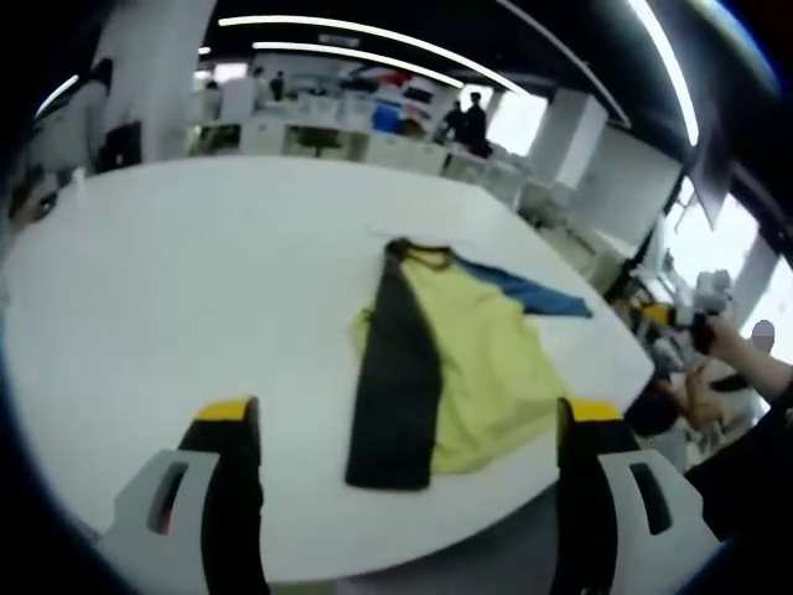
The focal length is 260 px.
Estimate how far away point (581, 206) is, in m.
4.231
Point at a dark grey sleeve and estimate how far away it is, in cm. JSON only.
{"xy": [397, 372], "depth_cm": 31.6}
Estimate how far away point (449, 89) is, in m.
6.451
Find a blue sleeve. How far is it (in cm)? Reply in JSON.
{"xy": [539, 295], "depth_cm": 58.5}
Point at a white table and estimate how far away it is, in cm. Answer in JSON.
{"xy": [186, 286], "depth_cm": 31.1}
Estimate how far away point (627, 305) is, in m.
1.749
